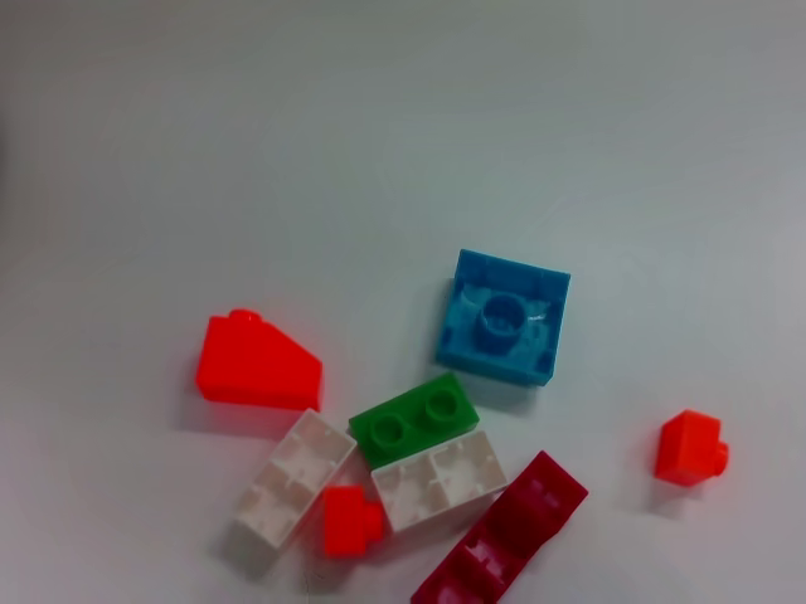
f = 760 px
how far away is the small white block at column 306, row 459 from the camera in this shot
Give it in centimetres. approximately 18.8 cm
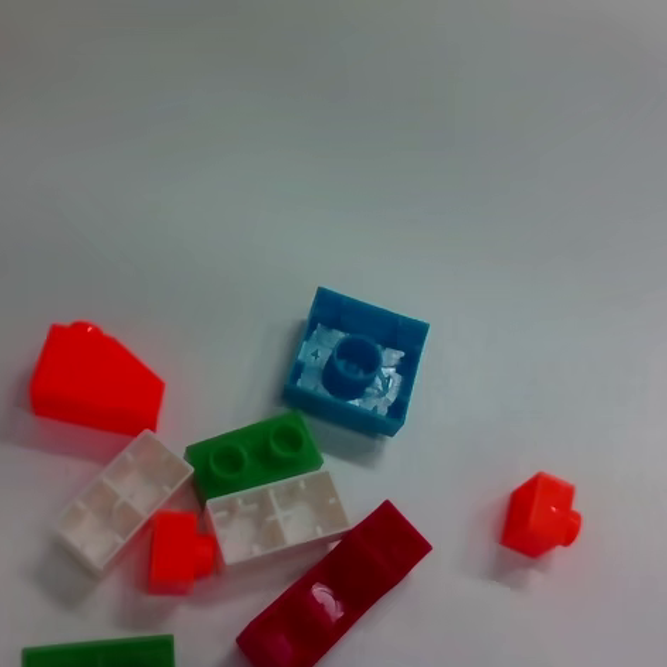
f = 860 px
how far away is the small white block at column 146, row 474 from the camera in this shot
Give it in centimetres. approximately 19.8 cm
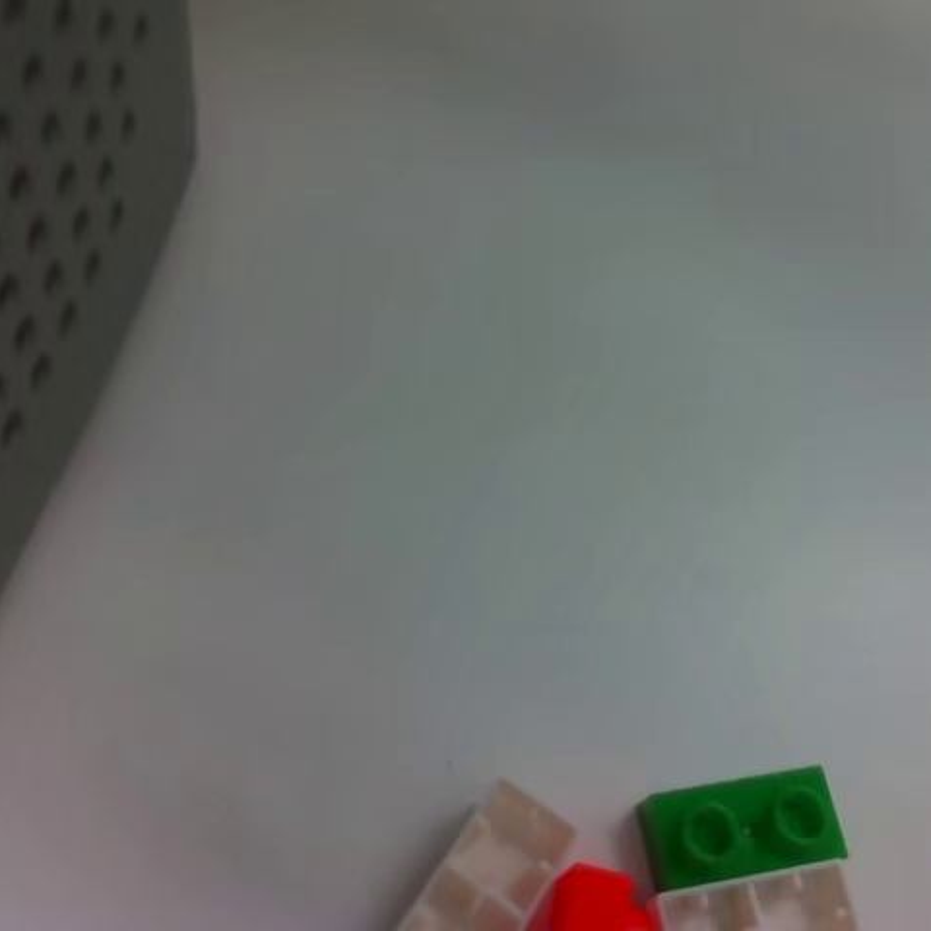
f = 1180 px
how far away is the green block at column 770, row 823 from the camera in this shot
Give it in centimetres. approximately 18.9 cm
